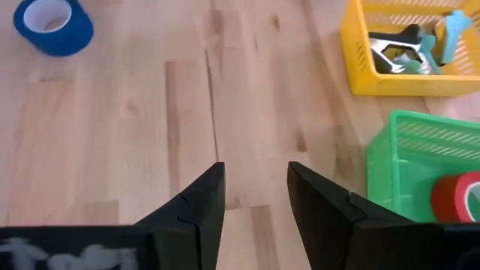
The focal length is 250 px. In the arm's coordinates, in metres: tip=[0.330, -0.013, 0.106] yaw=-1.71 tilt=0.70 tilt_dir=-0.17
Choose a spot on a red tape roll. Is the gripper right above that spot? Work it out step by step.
Red tape roll: at (454, 187)
Going straight down, the gripper lands at: (246, 199)
Offset right in the image: about 0.171 m
Offset up in the image: about 0.009 m
Image right, in the arm's axes = (cos(yaw), sin(yaw)) = (cos(-1.71), sin(-1.71)) = (-0.139, -0.990)
Image up, in the arm's axes = (-sin(yaw), cos(yaw)) = (0.990, -0.139)
Move = offset right * image right + offset up * image up = 0.171 * (-0.139, -0.990) + 0.009 * (0.990, -0.139) = (-0.015, -0.171) m
New position = tip + move = (0.330, -0.013) + (-0.015, -0.171) = (0.315, -0.184) m
Length of the move = sqrt((-0.015)^2 + (-0.171)^2) = 0.172 m
Lined up (within 0.02 m)? 0.172 >= 0.02, so no
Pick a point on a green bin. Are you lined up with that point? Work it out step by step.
Green bin: at (424, 148)
Going straight down, the gripper lands at: (246, 199)
Offset right in the image: about 0.157 m
Offset up in the image: about 0.042 m
Image right, in the arm's axes = (cos(yaw), sin(yaw)) = (cos(-1.71), sin(-1.71)) = (-0.139, -0.990)
Image up, in the arm's axes = (-sin(yaw), cos(yaw)) = (0.990, -0.139)
Move = offset right * image right + offset up * image up = 0.157 * (-0.139, -0.990) + 0.042 * (0.990, -0.139) = (0.020, -0.161) m
New position = tip + move = (0.330, -0.013) + (0.020, -0.161) = (0.350, -0.174) m
Length of the move = sqrt(0.020^2 + (-0.161)^2) = 0.162 m
Lined up (within 0.02 m)? 0.162 >= 0.02, so no
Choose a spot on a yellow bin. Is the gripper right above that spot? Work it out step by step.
Yellow bin: at (384, 16)
Going straight down, the gripper lands at: (246, 199)
Offset right in the image: about 0.151 m
Offset up in the image: about 0.195 m
Image right, in the arm's axes = (cos(yaw), sin(yaw)) = (cos(-1.71), sin(-1.71)) = (-0.139, -0.990)
Image up, in the arm's axes = (-sin(yaw), cos(yaw)) = (0.990, -0.139)
Move = offset right * image right + offset up * image up = 0.151 * (-0.139, -0.990) + 0.195 * (0.990, -0.139) = (0.172, -0.177) m
New position = tip + move = (0.330, -0.013) + (0.172, -0.177) = (0.502, -0.190) m
Length of the move = sqrt(0.172^2 + (-0.177)^2) = 0.247 m
Lined up (within 0.02 m)? 0.247 >= 0.02, so no
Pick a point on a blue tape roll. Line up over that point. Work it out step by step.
Blue tape roll: at (61, 41)
Going straight down, the gripper lands at: (246, 199)
Offset right in the image: about -0.182 m
Offset up in the image: about 0.143 m
Image right, in the arm's axes = (cos(yaw), sin(yaw)) = (cos(-1.71), sin(-1.71)) = (-0.139, -0.990)
Image up, in the arm's axes = (-sin(yaw), cos(yaw)) = (0.990, -0.139)
Move = offset right * image right + offset up * image up = -0.182 * (-0.139, -0.990) + 0.143 * (0.990, -0.139) = (0.167, 0.160) m
New position = tip + move = (0.330, -0.013) + (0.167, 0.160) = (0.497, 0.147) m
Length of the move = sqrt(0.167^2 + 0.160^2) = 0.231 m
Lined up to begin with (within 0.02 m)? 0.231 >= 0.02, so no
